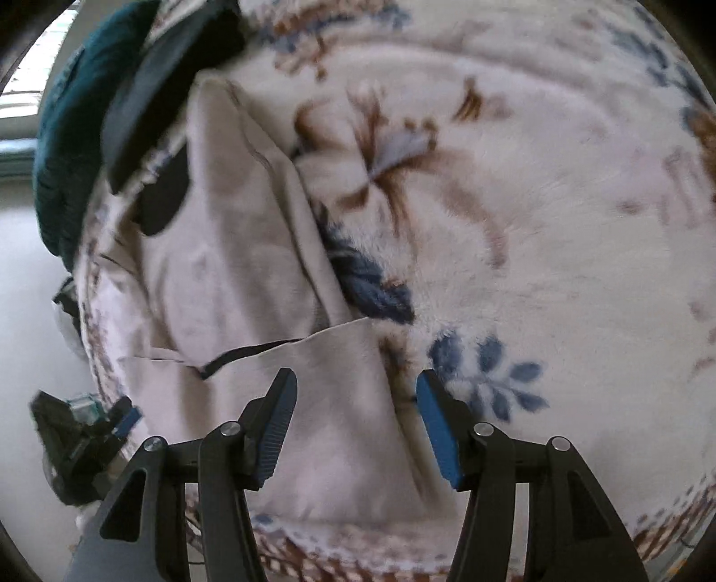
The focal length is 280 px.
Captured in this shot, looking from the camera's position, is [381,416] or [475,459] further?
[381,416]

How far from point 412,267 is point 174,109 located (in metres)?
0.36

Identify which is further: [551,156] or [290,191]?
[290,191]

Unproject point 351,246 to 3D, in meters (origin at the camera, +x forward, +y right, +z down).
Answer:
(0.157, -0.003, -0.033)

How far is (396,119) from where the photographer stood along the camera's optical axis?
13.7cm

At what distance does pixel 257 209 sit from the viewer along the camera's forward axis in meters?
0.15

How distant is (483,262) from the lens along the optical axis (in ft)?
0.41

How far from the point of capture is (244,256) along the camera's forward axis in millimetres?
153

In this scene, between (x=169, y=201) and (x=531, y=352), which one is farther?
(x=169, y=201)

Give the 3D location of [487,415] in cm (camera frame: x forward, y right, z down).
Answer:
(12.9, 7.1, 6.0)

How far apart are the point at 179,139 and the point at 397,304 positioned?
316 millimetres

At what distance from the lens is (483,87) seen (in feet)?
0.36

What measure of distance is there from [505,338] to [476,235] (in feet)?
0.17

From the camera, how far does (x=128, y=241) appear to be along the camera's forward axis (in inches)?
9.97

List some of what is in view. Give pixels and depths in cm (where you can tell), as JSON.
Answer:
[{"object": "small white garment", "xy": [250, 285], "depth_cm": 15.5}, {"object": "teal garment", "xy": [75, 125]}, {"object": "pale floor", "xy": [27, 314]}, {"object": "floral blanket", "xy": [537, 223], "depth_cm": 11.0}]

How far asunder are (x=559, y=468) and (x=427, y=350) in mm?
96

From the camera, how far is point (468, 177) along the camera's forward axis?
0.406 feet

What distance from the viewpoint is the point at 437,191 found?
0.13m
